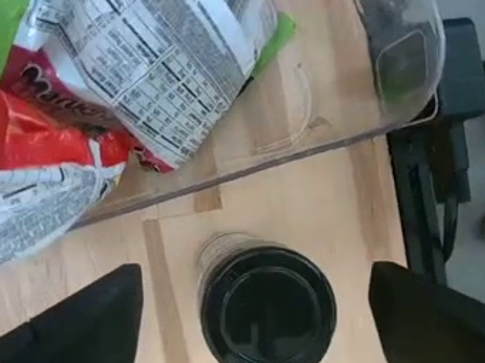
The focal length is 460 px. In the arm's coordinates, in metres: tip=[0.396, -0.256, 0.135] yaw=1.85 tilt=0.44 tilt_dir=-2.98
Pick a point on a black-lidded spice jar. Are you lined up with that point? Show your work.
Black-lidded spice jar: at (268, 315)
Going straight down, the gripper lands at: (247, 274)
Error right in the picture ≈ 0.007 m
Error up in the picture ≈ -0.013 m
Picture right, in the arm's axes = (cos(yaw), sin(yaw)) = (cos(1.85), sin(1.85)) = (-0.276, 0.961)
Picture up, in the arm's axes = (-sin(yaw), cos(yaw)) = (-0.961, -0.276)
Move = error right * picture right + error up * picture up = 0.007 * (-0.276, 0.961) + (-0.013) * (-0.961, -0.276) = (0.011, 0.010) m
New position = tip + move = (0.396, -0.256) + (0.011, 0.010) = (0.407, -0.246) m
Distance to move = sqrt(0.011^2 + 0.010^2) = 0.015 m
Lined up (within 0.02 m)? 0.015 < 0.02, so yes
